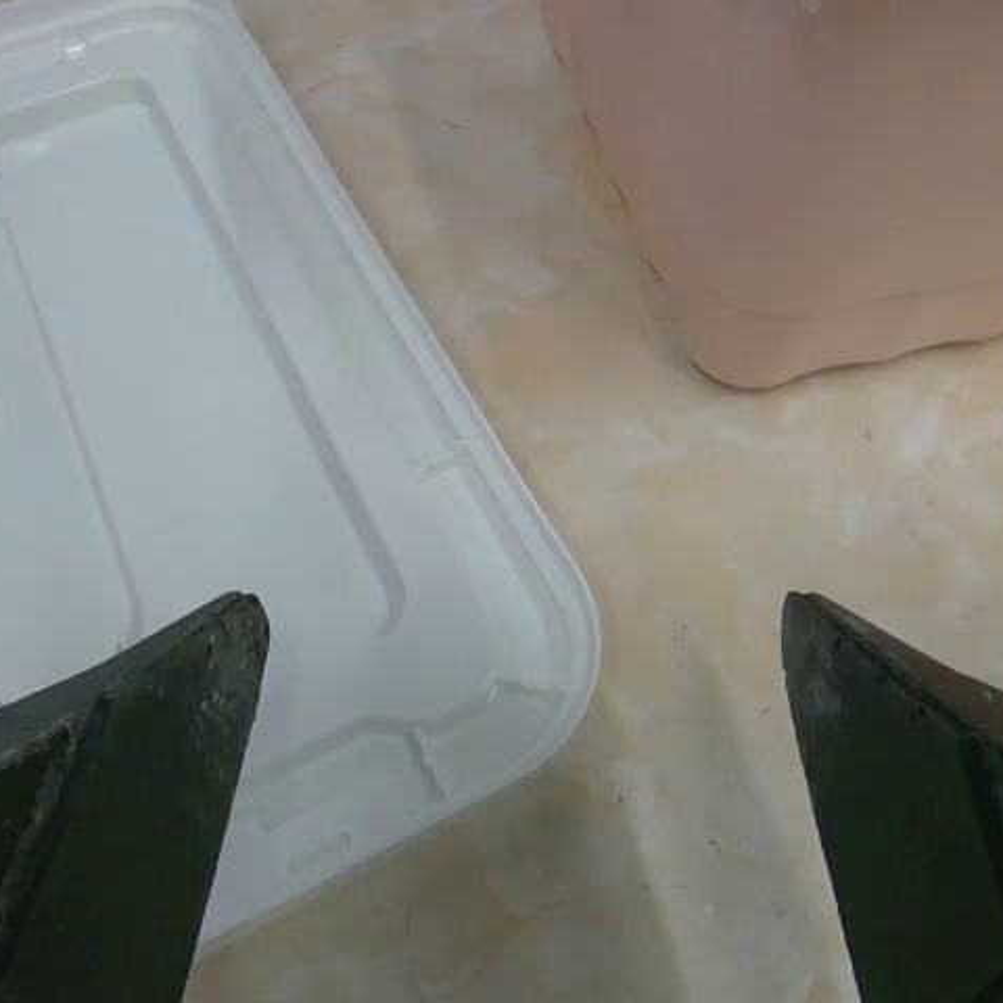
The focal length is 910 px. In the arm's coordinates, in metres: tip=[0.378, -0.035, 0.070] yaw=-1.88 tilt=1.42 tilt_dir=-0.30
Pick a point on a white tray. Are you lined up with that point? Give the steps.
White tray: at (57, 406)
Going straight down, the gripper lands at: (527, 704)
Error right in the image ~ -0.121 m
Error up in the image ~ 0.080 m
Image right, in the arm's axes = (cos(yaw), sin(yaw)) = (cos(-1.88), sin(-1.88)) = (-0.304, -0.953)
Image up, in the arm's axes = (-sin(yaw), cos(yaw)) = (0.953, -0.304)
Move = error right * image right + error up * image up = -0.121 * (-0.304, -0.953) + 0.080 * (0.953, -0.304) = (0.113, 0.091) m
Goal = tip + move = (0.378, -0.035) + (0.113, 0.091) = (0.491, 0.056) m
Length of the move = sqrt(0.113**2 + 0.091**2) = 0.145 m
Lined up (within 0.02 m)? 0.145 >= 0.02, so no
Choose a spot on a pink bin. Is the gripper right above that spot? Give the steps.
Pink bin: at (924, 172)
Going straight down, the gripper lands at: (527, 704)
Error right in the image ~ 0.074 m
Error up in the image ~ 0.074 m
Image right, in the arm's axes = (cos(yaw), sin(yaw)) = (cos(-1.88), sin(-1.88)) = (-0.304, -0.953)
Image up, in the arm's axes = (-sin(yaw), cos(yaw)) = (0.953, -0.304)
Move = error right * image right + error up * image up = 0.074 * (-0.304, -0.953) + 0.074 * (0.953, -0.304) = (0.048, -0.093) m
Goal = tip + move = (0.378, -0.035) + (0.048, -0.093) = (0.426, -0.128) m
Length of the move = sqrt(0.048**2 + (-0.093)**2) = 0.105 m
Lined up (within 0.02 m)? 0.105 >= 0.02, so no
